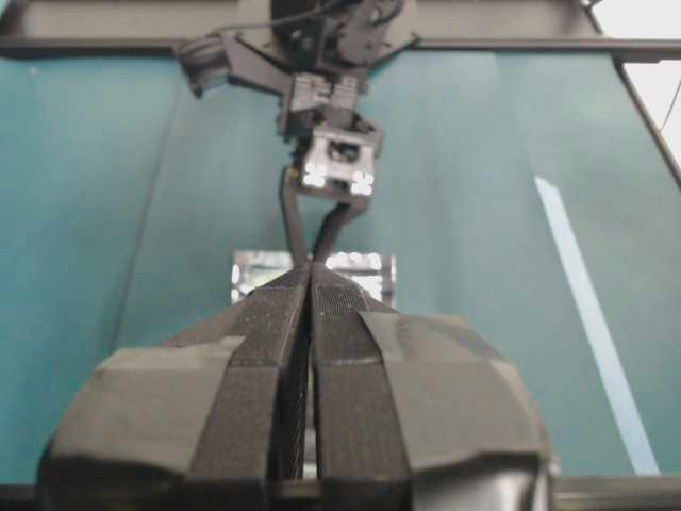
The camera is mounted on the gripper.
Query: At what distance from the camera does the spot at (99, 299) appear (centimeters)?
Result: 46.6 cm.
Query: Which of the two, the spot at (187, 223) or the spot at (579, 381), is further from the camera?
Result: The spot at (187, 223).
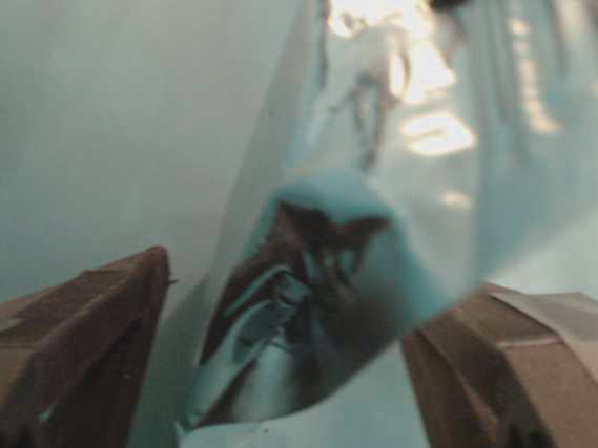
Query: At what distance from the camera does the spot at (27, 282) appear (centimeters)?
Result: 16.6 cm.
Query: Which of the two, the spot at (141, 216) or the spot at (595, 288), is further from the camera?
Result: The spot at (595, 288).
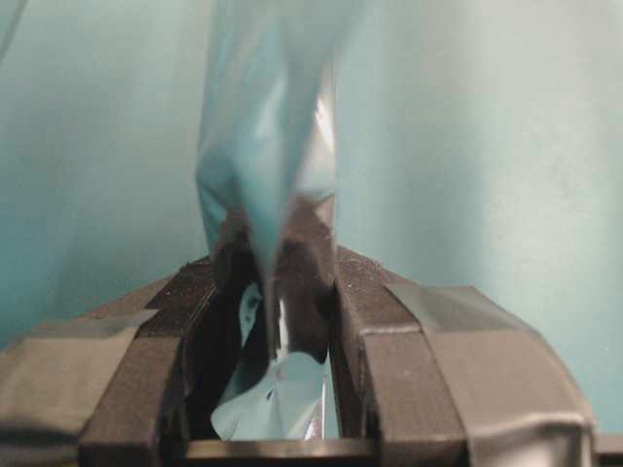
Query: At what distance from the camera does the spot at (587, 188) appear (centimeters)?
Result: 18.9 cm.
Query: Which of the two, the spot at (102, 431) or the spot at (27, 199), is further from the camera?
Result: The spot at (27, 199).
